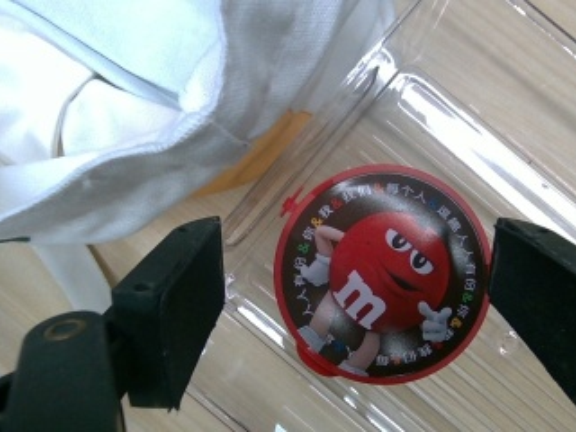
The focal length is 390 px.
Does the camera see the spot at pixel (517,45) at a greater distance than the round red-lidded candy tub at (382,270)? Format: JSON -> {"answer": true}
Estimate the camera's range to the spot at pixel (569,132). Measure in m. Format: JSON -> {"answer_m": 0.183}
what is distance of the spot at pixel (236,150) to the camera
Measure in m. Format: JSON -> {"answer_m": 0.101}
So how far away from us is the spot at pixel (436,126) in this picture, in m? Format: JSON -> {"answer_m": 0.189}
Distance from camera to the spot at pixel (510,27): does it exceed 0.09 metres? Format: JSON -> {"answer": true}
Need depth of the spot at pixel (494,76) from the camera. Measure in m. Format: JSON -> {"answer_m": 0.187}
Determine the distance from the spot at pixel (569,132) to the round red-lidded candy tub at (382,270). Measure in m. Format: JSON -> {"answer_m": 0.155}
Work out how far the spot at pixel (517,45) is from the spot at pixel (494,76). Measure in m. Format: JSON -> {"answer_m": 0.020}
